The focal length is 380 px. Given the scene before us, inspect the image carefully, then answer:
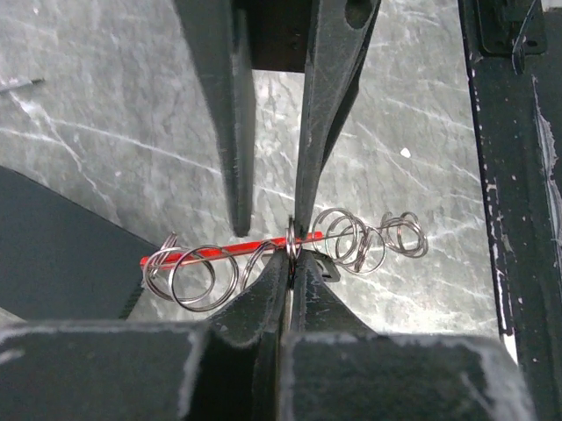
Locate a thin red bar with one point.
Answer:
[205,254]

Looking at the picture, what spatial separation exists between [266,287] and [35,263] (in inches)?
11.98

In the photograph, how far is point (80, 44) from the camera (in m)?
0.391

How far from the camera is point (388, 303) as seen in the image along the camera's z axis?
33.8 centimetres

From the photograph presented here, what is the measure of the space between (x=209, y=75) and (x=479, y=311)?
32.7cm

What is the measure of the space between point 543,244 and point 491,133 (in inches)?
4.66

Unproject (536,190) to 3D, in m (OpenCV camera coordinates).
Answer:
(0.250, -0.019, 0.349)

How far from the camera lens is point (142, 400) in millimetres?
31

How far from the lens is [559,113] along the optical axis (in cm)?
35.8

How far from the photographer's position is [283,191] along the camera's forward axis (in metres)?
0.359

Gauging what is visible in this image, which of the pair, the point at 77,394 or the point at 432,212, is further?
the point at 432,212

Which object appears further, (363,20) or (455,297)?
(455,297)

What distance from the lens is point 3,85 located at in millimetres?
385

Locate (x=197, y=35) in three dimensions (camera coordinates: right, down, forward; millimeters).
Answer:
(-24, -52, 114)

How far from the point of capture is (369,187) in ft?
1.170

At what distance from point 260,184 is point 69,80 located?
21.3cm

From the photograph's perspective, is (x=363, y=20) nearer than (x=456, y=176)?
Yes

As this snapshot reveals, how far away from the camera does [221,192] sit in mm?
360
